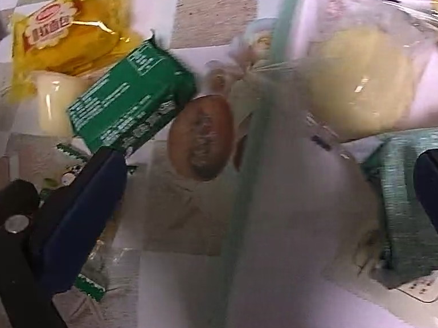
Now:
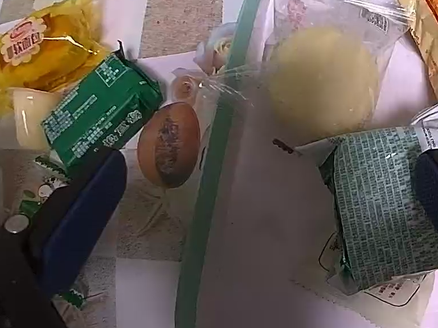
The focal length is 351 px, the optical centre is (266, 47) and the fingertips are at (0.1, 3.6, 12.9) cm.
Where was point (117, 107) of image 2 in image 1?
[151, 96]
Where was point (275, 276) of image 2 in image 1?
[308, 272]
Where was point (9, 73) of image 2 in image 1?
[32, 56]
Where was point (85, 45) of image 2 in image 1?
[116, 31]
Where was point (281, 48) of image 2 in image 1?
[325, 45]
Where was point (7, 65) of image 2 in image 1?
[31, 47]
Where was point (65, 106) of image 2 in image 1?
[94, 93]
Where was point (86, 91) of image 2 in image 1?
[117, 78]
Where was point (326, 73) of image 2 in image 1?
[368, 73]
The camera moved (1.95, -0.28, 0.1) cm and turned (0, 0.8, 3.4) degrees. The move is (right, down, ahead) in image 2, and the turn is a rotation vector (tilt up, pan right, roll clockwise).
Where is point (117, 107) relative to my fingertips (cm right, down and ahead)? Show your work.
Same point in image 1: (151, 96)
Lens distortion: too large to triangulate
Estimated depth ≈ 18.3 cm
Right of the camera ≈ -8.4 cm
Down from the camera ≈ 3.3 cm
Offset = (right, down, depth) - fingertips = (-8.4, 3.3, 18.3) - (0.1, 3.6, 12.9) = (-8.5, -0.3, 5.4) cm
Is that point where the fingertips would close? no
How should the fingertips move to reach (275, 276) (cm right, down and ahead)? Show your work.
Same point in image 1: (308, 272)
Lens distortion: too large to triangulate
Estimated depth ≈ 13.9 cm
Right of the camera ≈ 0.4 cm
Down from the camera ≈ 10.7 cm
Offset = (right, down, depth) - fingertips = (0.4, 10.7, 13.9) - (0.1, 3.6, 12.9) = (0.3, 7.1, 1.0) cm
Is that point where the fingertips would close? no
